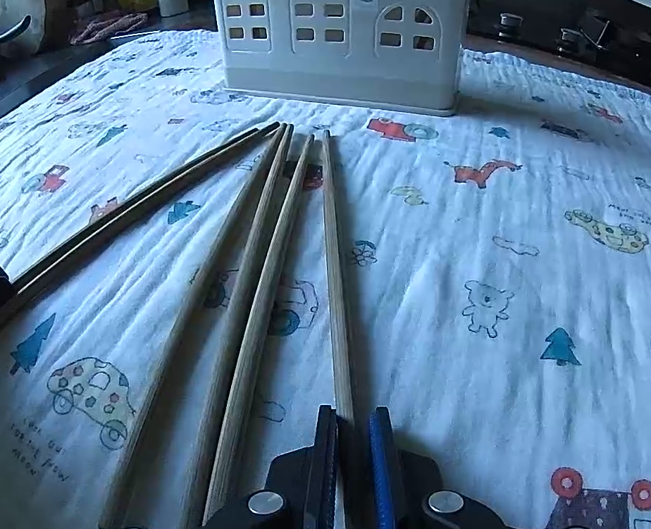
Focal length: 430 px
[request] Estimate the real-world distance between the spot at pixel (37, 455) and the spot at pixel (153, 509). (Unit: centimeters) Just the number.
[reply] 5
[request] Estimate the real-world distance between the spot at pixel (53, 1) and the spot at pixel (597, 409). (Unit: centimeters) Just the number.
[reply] 106
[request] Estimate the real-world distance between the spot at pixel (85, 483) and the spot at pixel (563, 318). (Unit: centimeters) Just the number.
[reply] 18
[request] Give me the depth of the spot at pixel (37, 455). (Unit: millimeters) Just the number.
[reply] 116
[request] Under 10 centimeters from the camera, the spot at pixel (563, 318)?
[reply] no
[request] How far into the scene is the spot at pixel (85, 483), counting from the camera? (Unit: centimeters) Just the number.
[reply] 11
